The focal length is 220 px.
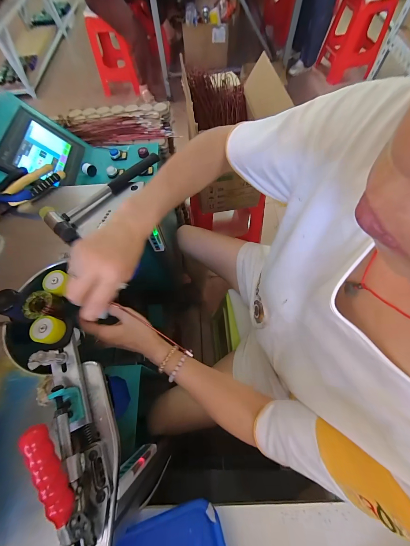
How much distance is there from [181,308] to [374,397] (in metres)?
0.973

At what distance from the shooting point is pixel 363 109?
194 mm

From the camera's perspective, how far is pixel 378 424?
0.609 feet

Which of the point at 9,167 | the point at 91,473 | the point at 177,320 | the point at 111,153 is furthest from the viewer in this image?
the point at 177,320

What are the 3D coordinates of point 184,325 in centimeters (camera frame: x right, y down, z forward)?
(-10.7, 26.9, 112.9)

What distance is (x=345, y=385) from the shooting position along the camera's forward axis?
0.748 feet

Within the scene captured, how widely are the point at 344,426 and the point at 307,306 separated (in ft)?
0.467

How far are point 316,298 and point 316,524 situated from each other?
0.330 metres

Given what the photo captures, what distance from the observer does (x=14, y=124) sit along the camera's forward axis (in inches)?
19.74

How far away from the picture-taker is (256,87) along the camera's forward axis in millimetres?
729

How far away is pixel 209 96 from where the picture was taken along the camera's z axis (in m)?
0.803

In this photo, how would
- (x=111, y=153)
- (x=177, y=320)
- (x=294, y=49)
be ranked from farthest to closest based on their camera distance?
1. (x=294, y=49)
2. (x=177, y=320)
3. (x=111, y=153)

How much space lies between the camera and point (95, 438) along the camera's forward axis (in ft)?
0.903

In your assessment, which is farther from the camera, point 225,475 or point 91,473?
point 225,475

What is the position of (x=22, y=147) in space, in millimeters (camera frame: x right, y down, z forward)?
(-417, -287, 503)

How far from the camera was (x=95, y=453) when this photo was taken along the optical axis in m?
0.262

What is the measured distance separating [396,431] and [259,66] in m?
0.962

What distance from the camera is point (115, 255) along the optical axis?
0.260 metres

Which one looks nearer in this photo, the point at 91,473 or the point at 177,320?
the point at 91,473

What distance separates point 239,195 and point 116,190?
17.53 inches

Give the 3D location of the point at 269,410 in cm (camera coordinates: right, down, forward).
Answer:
(8.8, 18.8, 30.2)

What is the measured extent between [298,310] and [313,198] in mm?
162

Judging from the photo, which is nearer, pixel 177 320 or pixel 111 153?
pixel 111 153
